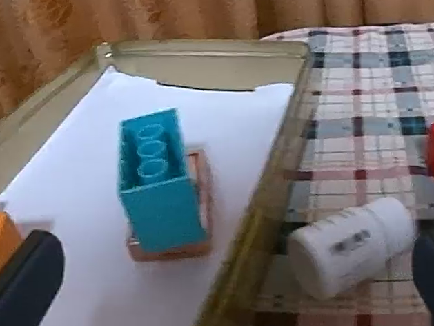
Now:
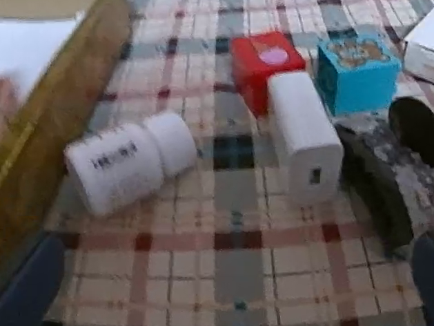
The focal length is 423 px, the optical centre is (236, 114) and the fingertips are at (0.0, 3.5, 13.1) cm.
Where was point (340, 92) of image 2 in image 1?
out of view
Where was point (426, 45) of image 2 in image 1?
out of view
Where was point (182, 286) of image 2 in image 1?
out of view
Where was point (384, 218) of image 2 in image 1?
out of view
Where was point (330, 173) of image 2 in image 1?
out of view
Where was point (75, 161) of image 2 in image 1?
[311, 247]
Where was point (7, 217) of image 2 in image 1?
[236, 301]
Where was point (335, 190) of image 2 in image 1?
out of view
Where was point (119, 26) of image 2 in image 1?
[306, 104]
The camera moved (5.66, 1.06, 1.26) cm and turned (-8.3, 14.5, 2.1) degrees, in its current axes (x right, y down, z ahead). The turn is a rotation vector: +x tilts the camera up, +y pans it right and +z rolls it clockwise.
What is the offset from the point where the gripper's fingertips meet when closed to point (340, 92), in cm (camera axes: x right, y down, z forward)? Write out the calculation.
In image 1: out of view, so can't triangulate
Depth by eye ≈ 22.3 cm
Right of the camera = (x − centre x) × depth / focal length = (340 − 236) × 22.3 / 423 = 5.5 cm
Down from the camera = (y − centre y) × depth / focal length = (92 − 114) × 22.3 / 423 = -1.2 cm
From the fingertips = (right, down, depth) − fingertips = (5.5, -1.2, 22.3) − (0.0, 3.5, 13.1) = (5.5, -4.7, 9.2) cm
Between the fingers? no
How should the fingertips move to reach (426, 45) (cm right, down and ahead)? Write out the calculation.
In image 1: out of view, so can't triangulate
Depth by eye ≈ 24.2 cm
Right of the camera ≈ 11.8 cm
Down from the camera ≈ -4.3 cm
From the fingertips = (right, down, depth) − fingertips = (11.8, -4.3, 24.2) − (0.0, 3.5, 13.1) = (11.8, -7.8, 11.1) cm
Between the fingers? no
